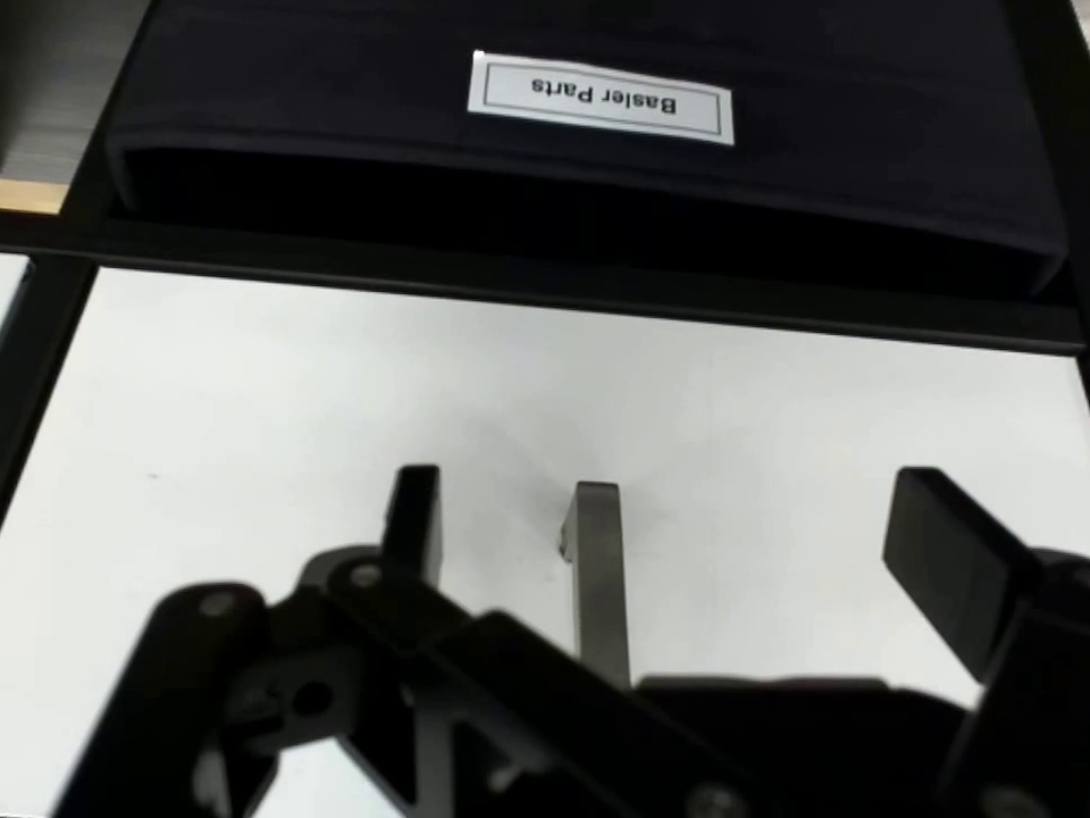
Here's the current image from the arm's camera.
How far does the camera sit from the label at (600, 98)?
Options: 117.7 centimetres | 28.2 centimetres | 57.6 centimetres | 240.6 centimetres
28.2 centimetres
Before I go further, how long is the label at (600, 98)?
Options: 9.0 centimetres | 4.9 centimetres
9.0 centimetres
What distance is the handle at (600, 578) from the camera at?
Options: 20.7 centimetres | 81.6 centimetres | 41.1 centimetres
20.7 centimetres
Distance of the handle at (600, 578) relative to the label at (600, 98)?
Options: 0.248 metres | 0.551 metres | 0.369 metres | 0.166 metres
0.166 metres
